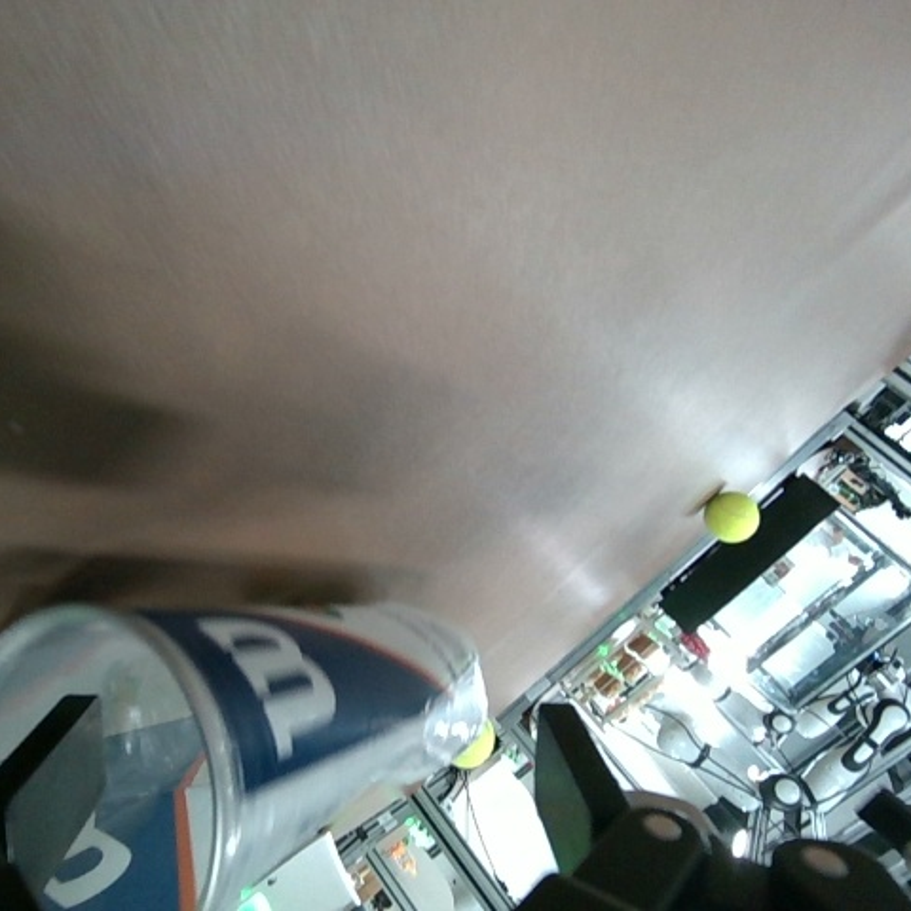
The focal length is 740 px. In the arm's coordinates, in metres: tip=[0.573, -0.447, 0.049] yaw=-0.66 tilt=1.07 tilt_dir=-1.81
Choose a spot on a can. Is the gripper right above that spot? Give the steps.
Can: at (226, 731)
Spot straight below the gripper: (300, 712)
Offset right in the picture ≈ -0.014 m
Offset up in the picture ≈ 0.022 m, ignoring height (the point only appears below the landing spot because of the viewpoint)
Picture right, in the arm's axes = (cos(yaw), sin(yaw)) = (cos(-0.66), sin(-0.66)) = (0.790, -0.613)
Picture up, in the arm's axes = (-sin(yaw), cos(yaw)) = (0.613, 0.790)
Move = offset right × picture right + offset up × picture up = -0.014 × (0.790, -0.613) + 0.022 × (0.613, 0.790) = (0.002, 0.026) m
New position = tip + move = (0.573, -0.447) + (0.002, 0.026) = (0.575, -0.421) m
Distance to move = √(0.002² + 0.026²) = 0.026 m
Lined up (within 0.02 m)? 0.026 ≥ 0.02, so no
